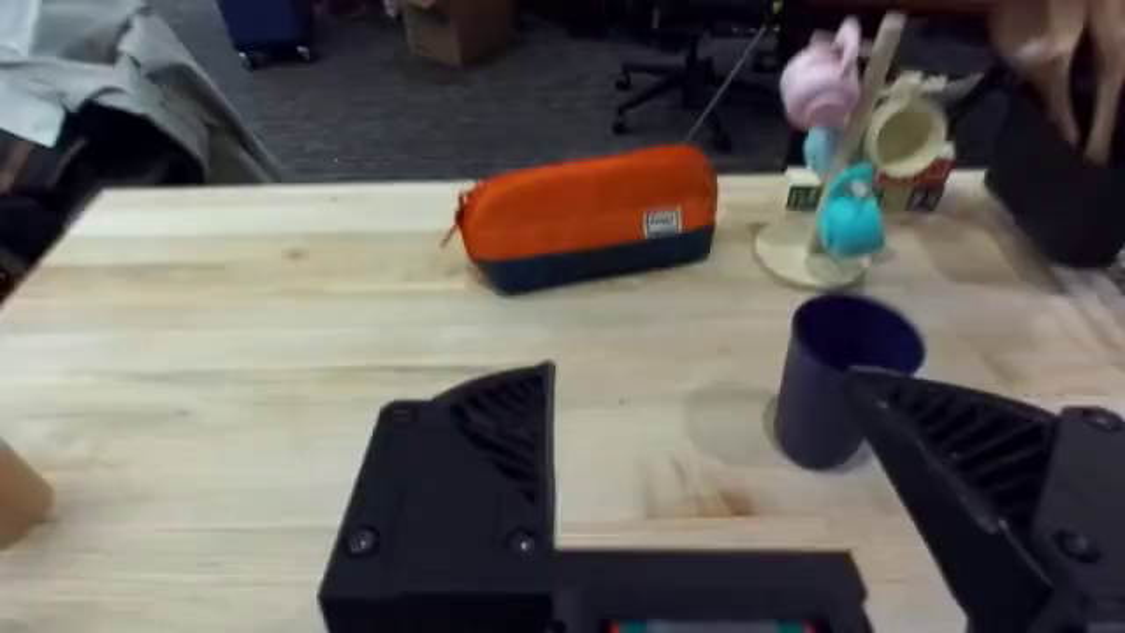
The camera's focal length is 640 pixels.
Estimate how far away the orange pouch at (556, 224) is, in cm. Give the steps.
Real size ≈ 23.1 cm
Edge pixels: (465, 240), (716, 197)
Size in pixels = √((716 - 465)² + (240 - 197)²) = 255 px
Distance from the camera = focal length × real size / size in pixels = 640 × 23.1 / 255 = 58.0 cm
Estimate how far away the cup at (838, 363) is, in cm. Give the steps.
Real size ≈ 11.6 cm
Edge pixels: (779, 443), (883, 305)
Size in pixels = √((883 - 779)² + (443 - 305)²) = 173 px
Distance from the camera = focal length × real size / size in pixels = 640 × 11.6 / 173 = 42.9 cm
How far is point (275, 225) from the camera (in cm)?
65.9
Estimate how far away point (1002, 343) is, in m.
0.52
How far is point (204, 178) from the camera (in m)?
1.24
